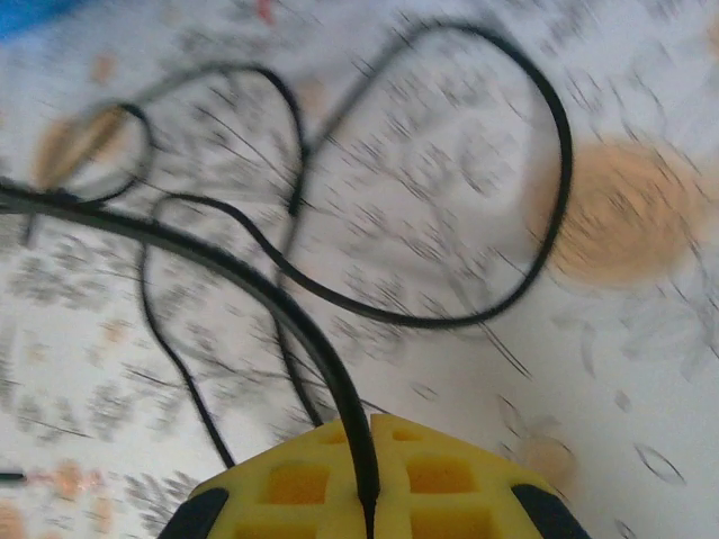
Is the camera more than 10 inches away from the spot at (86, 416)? no
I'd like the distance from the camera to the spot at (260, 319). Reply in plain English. Roughly 6.2 inches.
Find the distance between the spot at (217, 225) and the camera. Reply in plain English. It's about 6.8 inches away.
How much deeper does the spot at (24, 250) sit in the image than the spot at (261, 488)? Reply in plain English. Looks like 6.7 inches.
